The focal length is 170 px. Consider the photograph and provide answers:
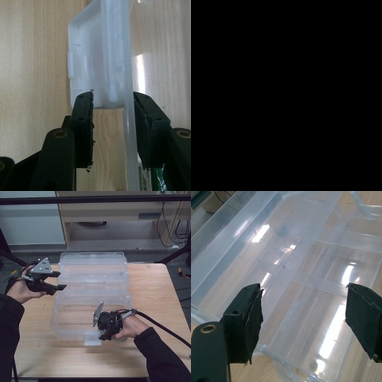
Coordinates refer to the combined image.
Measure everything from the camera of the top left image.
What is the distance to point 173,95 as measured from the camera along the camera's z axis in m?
0.18

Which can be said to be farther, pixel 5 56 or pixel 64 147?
pixel 5 56

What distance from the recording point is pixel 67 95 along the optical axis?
181 mm

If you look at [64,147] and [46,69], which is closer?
[64,147]

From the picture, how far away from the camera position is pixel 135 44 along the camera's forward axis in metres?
0.18

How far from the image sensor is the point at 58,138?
0.07 metres

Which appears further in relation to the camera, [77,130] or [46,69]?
[46,69]

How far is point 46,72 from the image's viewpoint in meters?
0.18

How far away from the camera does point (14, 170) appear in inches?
2.31

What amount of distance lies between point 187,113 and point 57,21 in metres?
0.17

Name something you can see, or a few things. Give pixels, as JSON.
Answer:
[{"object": "latch", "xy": [96, 60]}]

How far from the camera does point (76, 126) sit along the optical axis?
0.08 meters

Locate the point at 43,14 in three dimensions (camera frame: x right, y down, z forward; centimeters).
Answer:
(-5.7, -8.8, 18.7)

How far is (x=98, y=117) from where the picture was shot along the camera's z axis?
17.9cm

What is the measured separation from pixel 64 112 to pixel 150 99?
108 millimetres

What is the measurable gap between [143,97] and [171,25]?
12.8 cm

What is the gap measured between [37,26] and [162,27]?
135mm

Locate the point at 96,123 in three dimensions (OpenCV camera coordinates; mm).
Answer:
(1, 29, 179)
